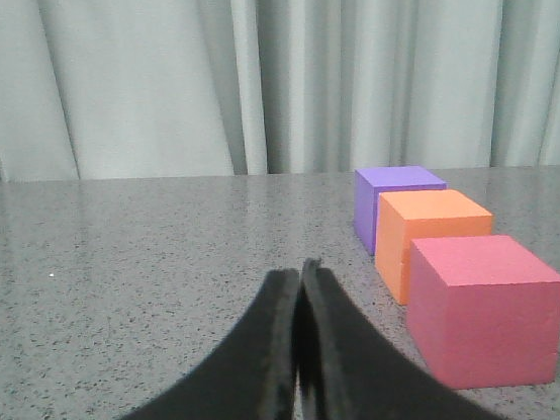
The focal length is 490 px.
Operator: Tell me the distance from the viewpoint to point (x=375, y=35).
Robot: Approx. 60.4 cm.
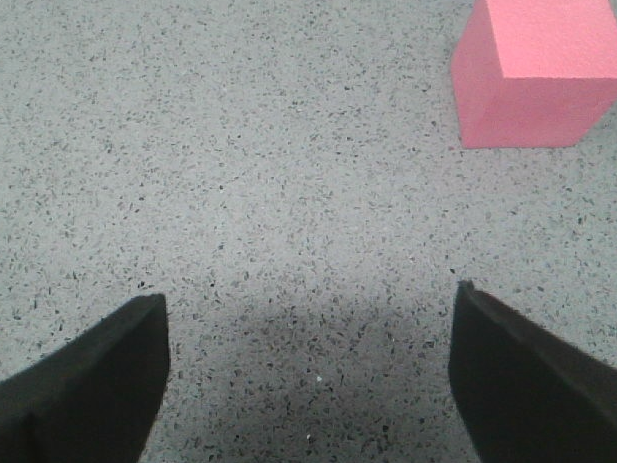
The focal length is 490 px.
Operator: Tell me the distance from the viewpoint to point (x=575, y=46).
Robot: Approx. 21.8 cm.
